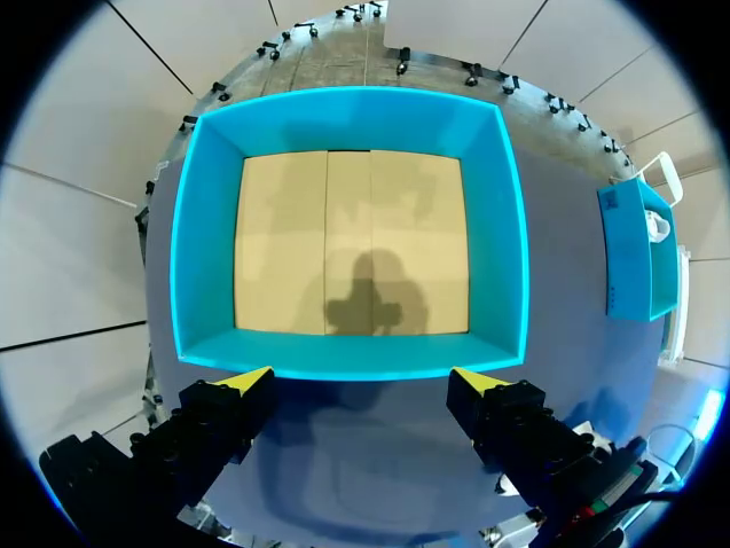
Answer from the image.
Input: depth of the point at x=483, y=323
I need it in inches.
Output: 11.6 inches
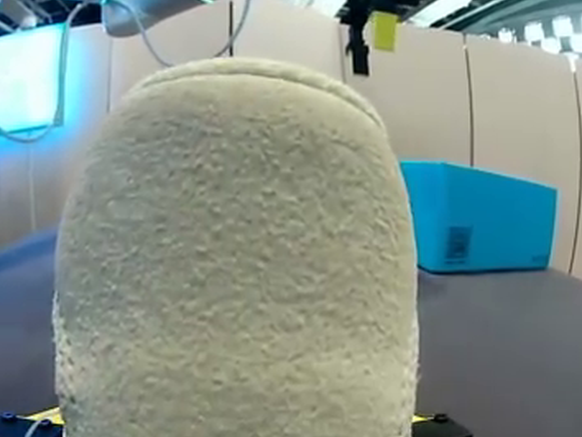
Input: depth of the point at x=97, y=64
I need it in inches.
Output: 66.0 inches
